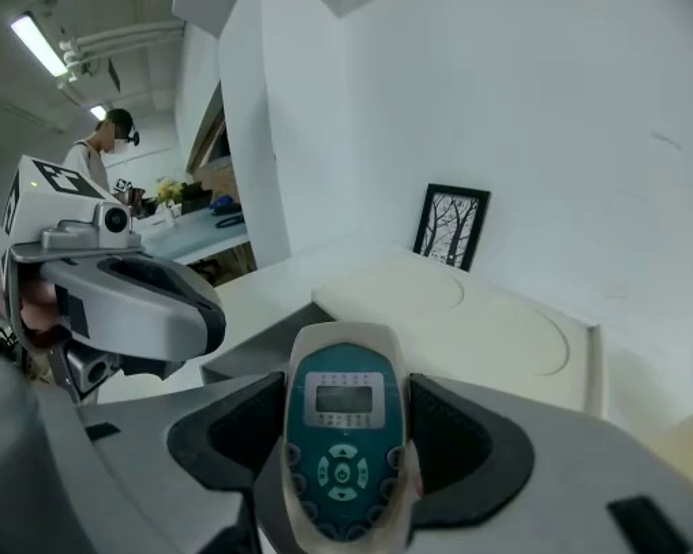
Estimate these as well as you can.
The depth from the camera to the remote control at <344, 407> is 9cm.
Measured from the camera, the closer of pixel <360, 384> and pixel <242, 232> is pixel <360, 384>.
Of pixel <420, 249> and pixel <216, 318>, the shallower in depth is pixel <216, 318>.
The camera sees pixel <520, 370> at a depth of 11cm.
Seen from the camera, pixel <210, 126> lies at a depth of 126cm.
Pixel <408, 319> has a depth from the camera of 17cm.
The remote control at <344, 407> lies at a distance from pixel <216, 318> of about 7cm.
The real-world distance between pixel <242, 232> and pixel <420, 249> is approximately 71cm.
